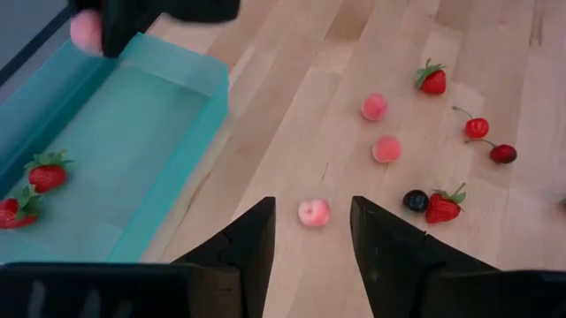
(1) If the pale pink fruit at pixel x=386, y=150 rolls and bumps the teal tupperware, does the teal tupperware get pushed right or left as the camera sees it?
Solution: Left
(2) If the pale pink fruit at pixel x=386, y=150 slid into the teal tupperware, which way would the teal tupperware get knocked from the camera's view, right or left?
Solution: Left
